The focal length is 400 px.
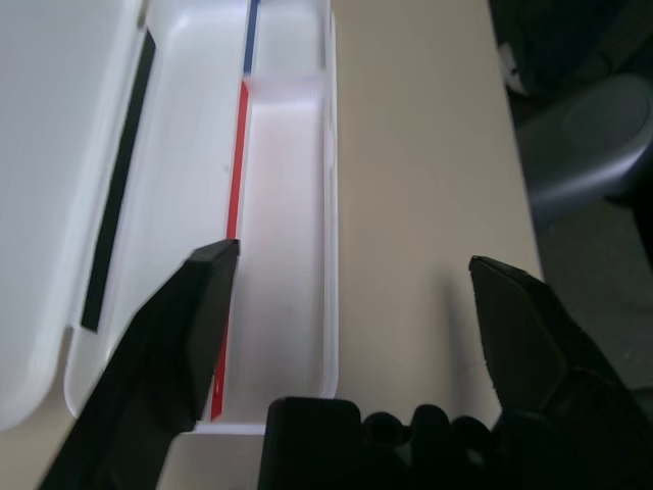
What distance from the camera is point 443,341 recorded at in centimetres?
13.7

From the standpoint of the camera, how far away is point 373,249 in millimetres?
152

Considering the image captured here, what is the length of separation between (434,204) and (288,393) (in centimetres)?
8.8

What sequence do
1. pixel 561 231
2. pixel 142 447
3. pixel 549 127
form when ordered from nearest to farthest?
pixel 142 447 < pixel 549 127 < pixel 561 231

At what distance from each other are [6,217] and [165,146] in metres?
0.064

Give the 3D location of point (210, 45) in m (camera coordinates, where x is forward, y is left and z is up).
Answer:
(0.190, 0.055, 0.095)

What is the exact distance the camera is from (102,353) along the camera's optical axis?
0.457ft

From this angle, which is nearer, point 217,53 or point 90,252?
point 90,252

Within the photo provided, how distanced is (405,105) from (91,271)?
142mm

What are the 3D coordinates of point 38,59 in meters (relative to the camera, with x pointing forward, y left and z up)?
(0.143, 0.104, 0.067)

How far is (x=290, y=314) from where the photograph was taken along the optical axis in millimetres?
143

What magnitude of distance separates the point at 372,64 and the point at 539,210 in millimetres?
245

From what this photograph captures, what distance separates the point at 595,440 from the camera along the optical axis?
0.229ft

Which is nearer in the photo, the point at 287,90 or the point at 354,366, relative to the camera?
the point at 354,366

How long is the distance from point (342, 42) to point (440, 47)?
0.151ft

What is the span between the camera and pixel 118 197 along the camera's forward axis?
159mm

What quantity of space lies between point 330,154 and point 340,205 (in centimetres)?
2.2

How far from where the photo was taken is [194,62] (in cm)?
18.6

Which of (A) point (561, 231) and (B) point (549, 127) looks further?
(A) point (561, 231)

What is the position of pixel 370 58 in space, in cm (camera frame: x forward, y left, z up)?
(18.7, -2.0, 8.7)

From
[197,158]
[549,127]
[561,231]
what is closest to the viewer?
[197,158]

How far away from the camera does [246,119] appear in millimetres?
173

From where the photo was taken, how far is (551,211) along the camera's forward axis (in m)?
0.352
